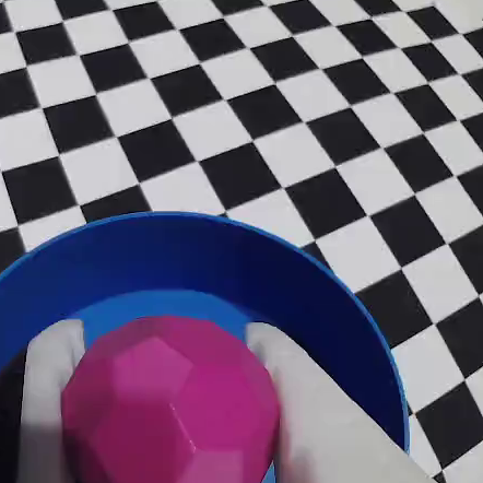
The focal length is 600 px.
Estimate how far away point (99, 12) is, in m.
0.221
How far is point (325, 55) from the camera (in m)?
0.214
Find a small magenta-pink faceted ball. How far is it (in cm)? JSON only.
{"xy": [171, 404], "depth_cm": 7.5}
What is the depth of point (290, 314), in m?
0.152
